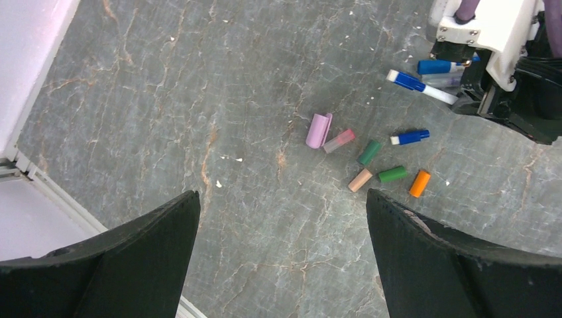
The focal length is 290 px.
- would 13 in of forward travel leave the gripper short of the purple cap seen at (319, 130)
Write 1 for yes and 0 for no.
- 0
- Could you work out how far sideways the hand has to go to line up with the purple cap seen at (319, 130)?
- Estimate: 42 mm right.
